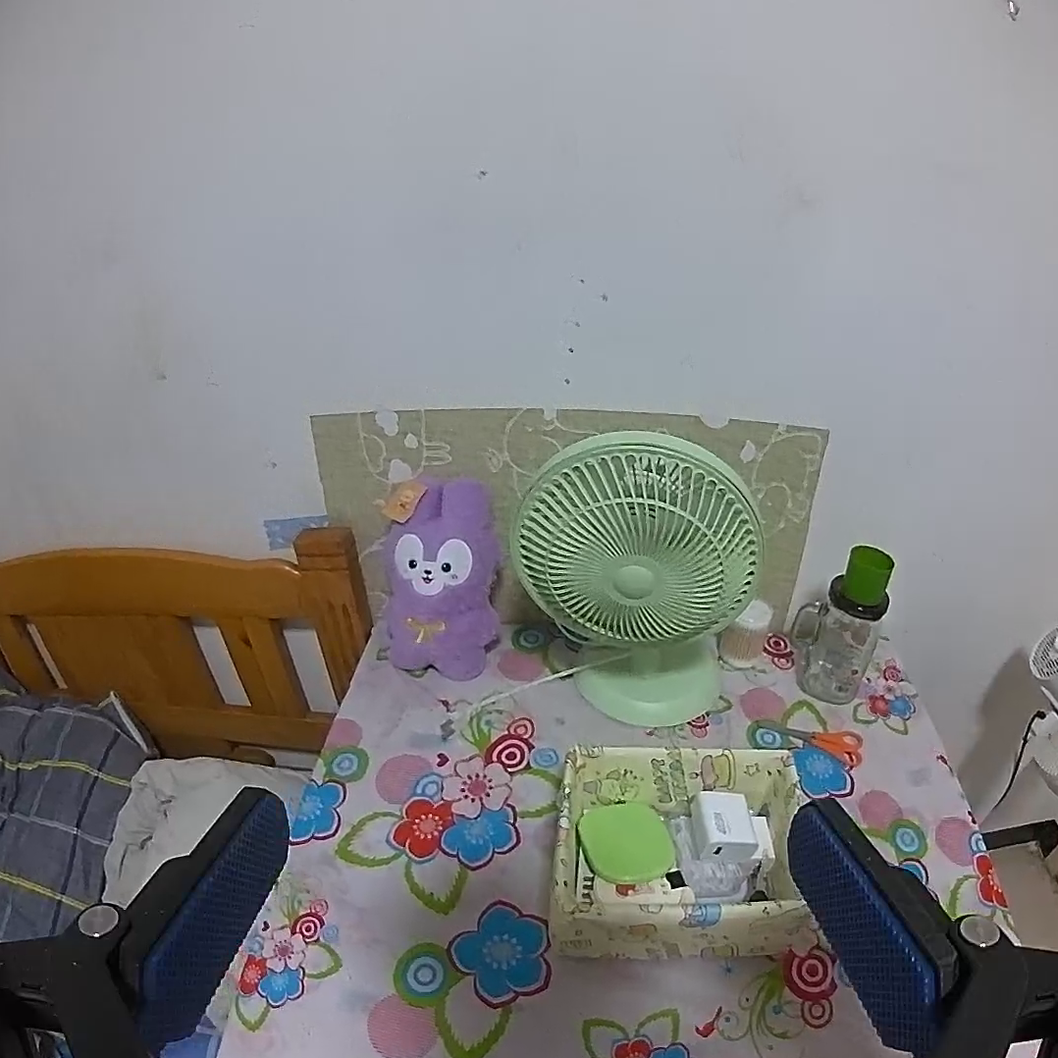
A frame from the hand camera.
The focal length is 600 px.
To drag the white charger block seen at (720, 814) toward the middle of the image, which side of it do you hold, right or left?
left
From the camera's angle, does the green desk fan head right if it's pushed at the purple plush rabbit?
no
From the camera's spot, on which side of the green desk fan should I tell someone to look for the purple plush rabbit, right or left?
left
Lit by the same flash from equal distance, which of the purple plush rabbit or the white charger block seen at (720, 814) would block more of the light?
the purple plush rabbit
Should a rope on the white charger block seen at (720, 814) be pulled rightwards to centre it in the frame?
no
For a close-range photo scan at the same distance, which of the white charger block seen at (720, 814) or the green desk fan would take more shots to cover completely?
the green desk fan
